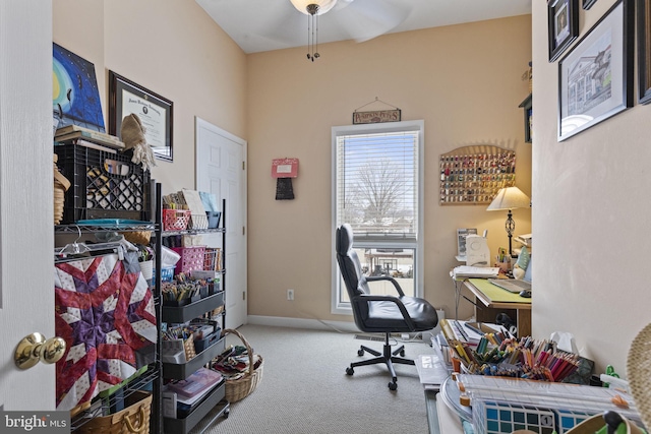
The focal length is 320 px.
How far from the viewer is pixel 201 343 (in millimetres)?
1839

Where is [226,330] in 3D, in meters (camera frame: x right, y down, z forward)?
(-0.66, 0.76, 2.12)

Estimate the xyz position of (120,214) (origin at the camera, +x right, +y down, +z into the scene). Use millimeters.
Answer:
(-921, -9, 1432)

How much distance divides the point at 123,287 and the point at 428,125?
2.83 m

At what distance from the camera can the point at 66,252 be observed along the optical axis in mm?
1142

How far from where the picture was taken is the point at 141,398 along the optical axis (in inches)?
59.2

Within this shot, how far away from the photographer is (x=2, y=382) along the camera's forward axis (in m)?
0.55

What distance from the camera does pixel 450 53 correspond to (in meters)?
3.06

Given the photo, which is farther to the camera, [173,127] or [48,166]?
[173,127]

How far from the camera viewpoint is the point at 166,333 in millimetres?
1732

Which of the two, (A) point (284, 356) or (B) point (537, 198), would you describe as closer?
(B) point (537, 198)

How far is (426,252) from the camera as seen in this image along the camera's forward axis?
314 centimetres

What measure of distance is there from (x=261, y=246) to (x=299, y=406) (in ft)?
6.08

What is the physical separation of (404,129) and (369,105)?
1.43ft

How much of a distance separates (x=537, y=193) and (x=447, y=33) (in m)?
2.46

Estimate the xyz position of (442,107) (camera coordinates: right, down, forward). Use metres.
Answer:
(1.13, -1.06, 3.08)

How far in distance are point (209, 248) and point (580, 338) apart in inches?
83.4

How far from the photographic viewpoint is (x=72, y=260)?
3.72ft

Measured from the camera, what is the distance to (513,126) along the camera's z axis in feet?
9.60

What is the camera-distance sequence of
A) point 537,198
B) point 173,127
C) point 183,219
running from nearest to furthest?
point 537,198 < point 183,219 < point 173,127

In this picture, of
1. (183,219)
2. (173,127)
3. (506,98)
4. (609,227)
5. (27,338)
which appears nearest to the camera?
(27,338)

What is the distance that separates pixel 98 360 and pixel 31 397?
659 mm
